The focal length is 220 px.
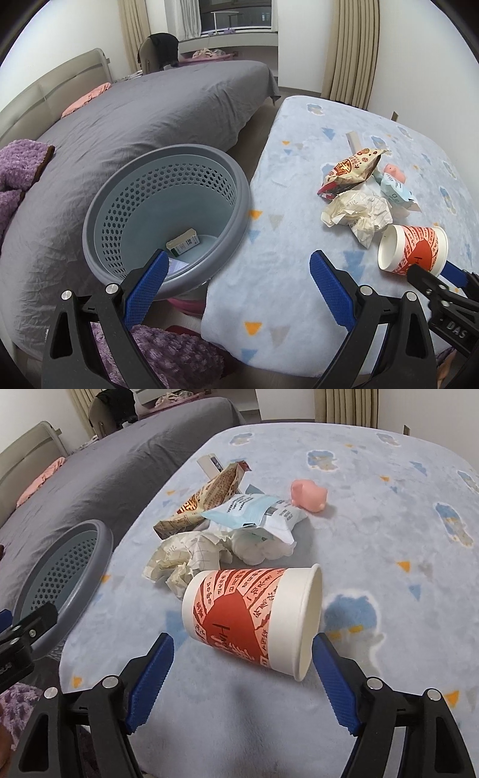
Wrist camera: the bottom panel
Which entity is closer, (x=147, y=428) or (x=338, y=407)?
(x=147, y=428)

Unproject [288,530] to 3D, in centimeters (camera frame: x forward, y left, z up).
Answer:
(15.8, -3.5, 3.9)

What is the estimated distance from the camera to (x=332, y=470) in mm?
291

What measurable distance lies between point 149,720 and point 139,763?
43 mm

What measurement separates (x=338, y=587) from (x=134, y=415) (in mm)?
2325

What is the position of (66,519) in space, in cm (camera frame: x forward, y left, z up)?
(42.1, 43.4, 16.0)

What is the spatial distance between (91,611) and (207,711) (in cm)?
18.2

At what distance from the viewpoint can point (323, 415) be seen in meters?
1.384

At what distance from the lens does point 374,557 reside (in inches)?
7.47

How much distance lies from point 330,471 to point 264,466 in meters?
0.106

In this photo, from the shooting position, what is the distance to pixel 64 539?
0.350 meters

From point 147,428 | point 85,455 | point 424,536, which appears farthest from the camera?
point 85,455

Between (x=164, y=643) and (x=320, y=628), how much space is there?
0.118 metres

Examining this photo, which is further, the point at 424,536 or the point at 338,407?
the point at 338,407

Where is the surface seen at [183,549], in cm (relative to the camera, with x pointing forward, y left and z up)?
(19.6, 5.0, 3.0)

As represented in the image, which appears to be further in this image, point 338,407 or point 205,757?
point 338,407

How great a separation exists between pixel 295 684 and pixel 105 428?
93.98 inches

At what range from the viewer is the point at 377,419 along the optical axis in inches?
47.02

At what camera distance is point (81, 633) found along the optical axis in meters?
0.209

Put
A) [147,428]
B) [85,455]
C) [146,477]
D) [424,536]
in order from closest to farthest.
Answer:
[424,536] < [146,477] < [147,428] < [85,455]

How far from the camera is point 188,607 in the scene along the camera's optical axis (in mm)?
142

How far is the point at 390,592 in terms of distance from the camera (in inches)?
6.53

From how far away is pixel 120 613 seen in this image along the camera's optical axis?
21.4 centimetres
